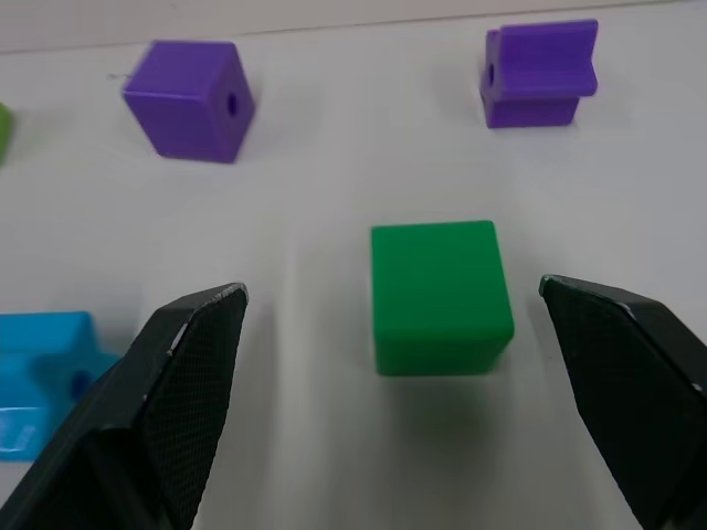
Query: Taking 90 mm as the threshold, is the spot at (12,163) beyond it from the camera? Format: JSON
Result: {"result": true}
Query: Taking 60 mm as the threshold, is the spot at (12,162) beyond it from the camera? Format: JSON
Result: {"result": true}
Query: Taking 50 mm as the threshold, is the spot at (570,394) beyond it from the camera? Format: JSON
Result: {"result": true}
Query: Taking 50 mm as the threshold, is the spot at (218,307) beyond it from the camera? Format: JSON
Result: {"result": true}
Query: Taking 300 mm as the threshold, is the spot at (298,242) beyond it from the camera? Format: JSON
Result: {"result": false}
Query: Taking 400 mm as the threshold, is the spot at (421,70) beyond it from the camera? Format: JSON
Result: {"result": false}
